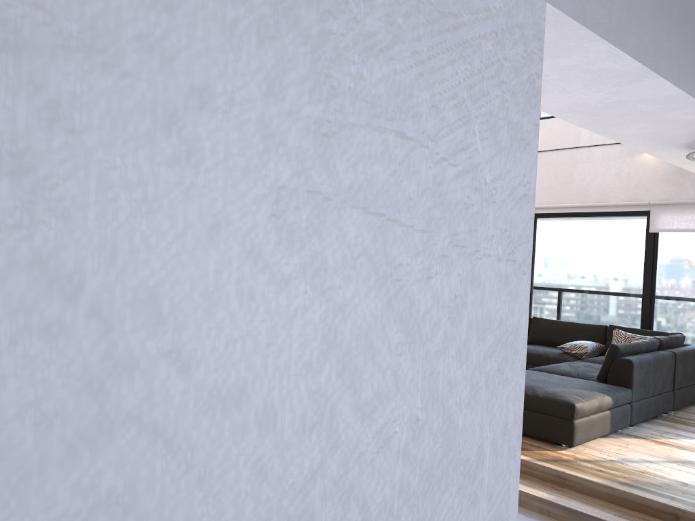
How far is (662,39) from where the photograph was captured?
7.51 feet

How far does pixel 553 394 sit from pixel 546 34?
10.5 ft

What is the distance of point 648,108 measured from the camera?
2736 millimetres

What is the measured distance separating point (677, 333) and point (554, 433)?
9.29ft

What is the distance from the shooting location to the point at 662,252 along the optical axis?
7.00 meters

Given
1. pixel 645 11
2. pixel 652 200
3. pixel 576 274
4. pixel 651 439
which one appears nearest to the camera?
pixel 645 11

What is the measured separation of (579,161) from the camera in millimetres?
7671

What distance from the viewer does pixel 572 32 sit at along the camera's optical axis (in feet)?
6.29

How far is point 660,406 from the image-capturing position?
5.44 meters

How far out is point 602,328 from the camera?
6935 mm

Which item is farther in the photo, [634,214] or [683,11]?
[634,214]

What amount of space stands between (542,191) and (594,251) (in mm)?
1057

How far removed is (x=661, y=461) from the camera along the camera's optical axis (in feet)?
13.7

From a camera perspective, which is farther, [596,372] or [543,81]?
[596,372]

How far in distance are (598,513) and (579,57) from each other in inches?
103

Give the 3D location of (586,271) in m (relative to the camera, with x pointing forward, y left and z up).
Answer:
(7.65, -3.04, -0.02)

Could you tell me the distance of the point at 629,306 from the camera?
23.8ft

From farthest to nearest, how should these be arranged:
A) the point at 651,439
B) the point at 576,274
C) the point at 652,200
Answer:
1. the point at 576,274
2. the point at 652,200
3. the point at 651,439

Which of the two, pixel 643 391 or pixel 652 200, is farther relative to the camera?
pixel 652 200

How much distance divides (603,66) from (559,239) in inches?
237

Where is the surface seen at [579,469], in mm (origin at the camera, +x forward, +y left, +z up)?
(3941, -1522, -1306)

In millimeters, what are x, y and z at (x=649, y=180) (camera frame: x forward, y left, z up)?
(7037, -3536, 1049)

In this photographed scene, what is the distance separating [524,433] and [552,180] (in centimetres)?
435
